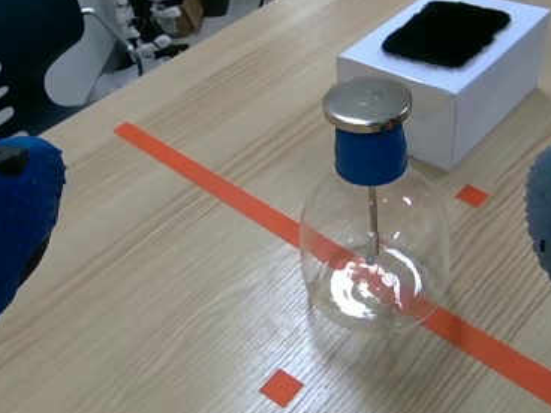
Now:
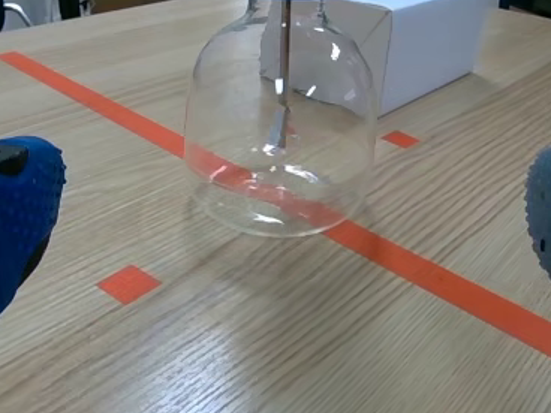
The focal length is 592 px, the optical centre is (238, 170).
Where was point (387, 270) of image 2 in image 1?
[467, 354]
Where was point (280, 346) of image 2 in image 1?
out of view
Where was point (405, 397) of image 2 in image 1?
out of view
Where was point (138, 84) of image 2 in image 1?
[240, 152]
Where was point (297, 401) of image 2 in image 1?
out of view
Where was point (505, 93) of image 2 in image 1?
out of view
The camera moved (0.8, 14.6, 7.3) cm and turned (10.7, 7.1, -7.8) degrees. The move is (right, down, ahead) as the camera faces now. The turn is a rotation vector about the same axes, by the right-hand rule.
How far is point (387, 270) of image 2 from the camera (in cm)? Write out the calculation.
Match in image 1: (467, 354)
Lens distortion: small
Without the rotation = (467, 354) rotated by (-10.7, -7.1, 7.8) degrees = (366, 501)
Shift in y = 501 - 270 = 231 px
Pixels from centre = 501 - 170 = 331 px
Depth = (focal length * move down - pixels from centre * move ahead) / shift = (592 * 14.6 - 331 * 7.3) / 231 = (8643.2 - 2416.3) / 231 = 6226.9 / 231 = 27.0 cm
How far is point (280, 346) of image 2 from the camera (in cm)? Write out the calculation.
Match in image 1: out of view, so can't triangulate
Depth: about 22.3 cm
